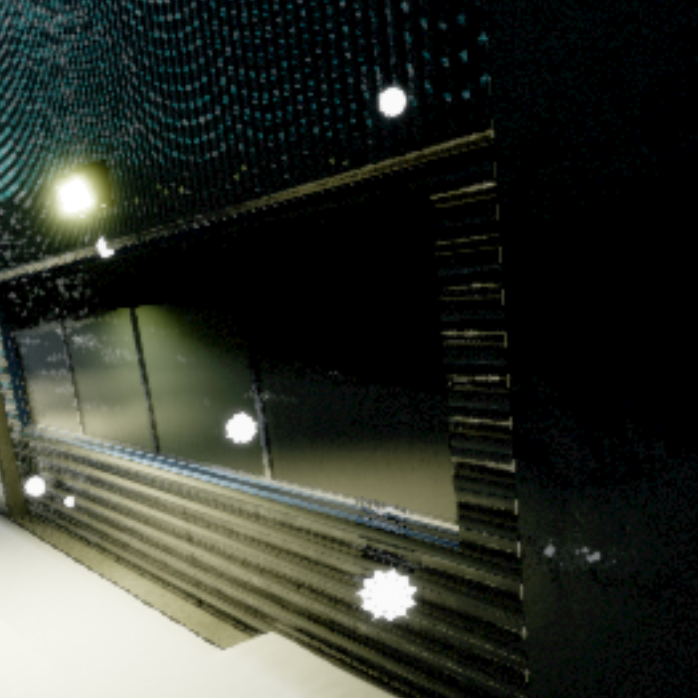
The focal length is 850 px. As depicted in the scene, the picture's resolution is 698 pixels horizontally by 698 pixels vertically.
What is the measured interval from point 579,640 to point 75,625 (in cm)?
395

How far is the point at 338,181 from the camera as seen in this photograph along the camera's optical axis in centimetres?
382

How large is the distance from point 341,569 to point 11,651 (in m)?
2.34

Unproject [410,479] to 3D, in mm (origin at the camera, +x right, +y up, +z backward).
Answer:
(260, -608, -3951)

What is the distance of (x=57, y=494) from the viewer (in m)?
7.80

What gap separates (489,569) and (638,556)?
866 mm

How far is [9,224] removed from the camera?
24.0 feet

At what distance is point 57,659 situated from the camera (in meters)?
5.06

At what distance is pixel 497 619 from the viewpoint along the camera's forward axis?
3.47m

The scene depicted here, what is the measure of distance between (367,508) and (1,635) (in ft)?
9.34

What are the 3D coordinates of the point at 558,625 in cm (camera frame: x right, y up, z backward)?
(69, -94, -295)

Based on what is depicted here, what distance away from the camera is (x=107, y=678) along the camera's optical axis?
4.75 meters

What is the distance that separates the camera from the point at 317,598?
4477mm

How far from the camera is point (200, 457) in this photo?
18.2 ft

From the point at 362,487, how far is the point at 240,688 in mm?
1259

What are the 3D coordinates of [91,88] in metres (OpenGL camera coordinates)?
(-1.64, 1.61, -5.52)

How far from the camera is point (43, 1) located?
584 centimetres
